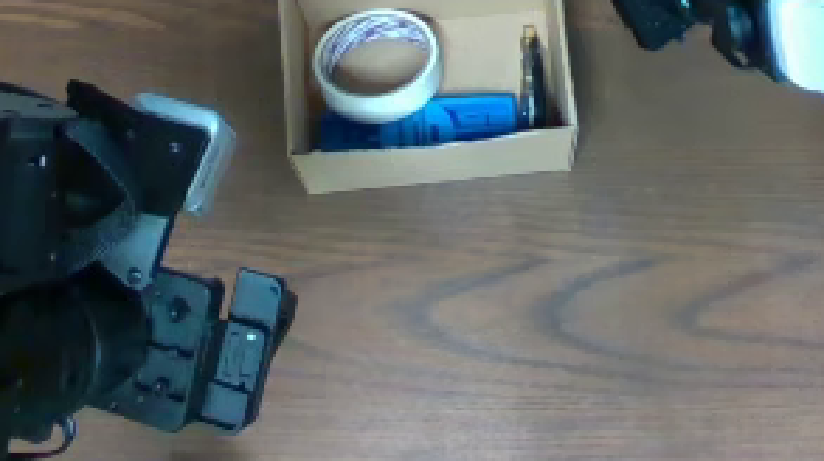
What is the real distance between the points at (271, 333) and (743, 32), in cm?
32.5
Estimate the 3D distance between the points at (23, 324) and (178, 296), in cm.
7.6
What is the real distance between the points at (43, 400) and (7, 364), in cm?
2.8
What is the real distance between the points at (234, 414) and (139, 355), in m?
0.049
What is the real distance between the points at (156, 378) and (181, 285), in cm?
4.1
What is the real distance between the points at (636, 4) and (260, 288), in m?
0.413
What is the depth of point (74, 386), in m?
0.476
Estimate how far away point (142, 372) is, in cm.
52.5
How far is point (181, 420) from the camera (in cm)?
52.1
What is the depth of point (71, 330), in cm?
47.3
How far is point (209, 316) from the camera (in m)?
0.518
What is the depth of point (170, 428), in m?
0.523
